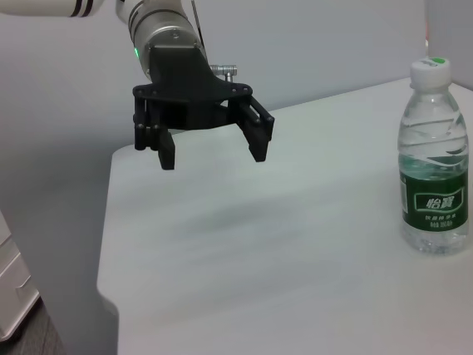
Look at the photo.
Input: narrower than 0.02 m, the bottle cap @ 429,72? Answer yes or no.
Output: no
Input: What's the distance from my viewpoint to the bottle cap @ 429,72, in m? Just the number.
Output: 0.407
